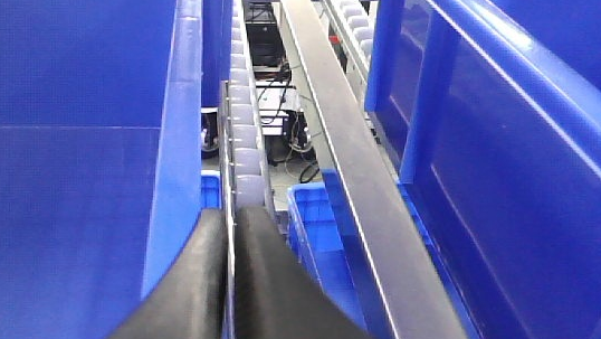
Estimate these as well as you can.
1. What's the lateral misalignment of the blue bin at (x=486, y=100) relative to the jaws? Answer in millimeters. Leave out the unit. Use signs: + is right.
+141
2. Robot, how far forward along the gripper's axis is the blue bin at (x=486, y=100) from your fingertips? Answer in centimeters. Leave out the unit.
17.9
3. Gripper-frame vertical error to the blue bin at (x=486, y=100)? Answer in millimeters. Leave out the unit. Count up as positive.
-36
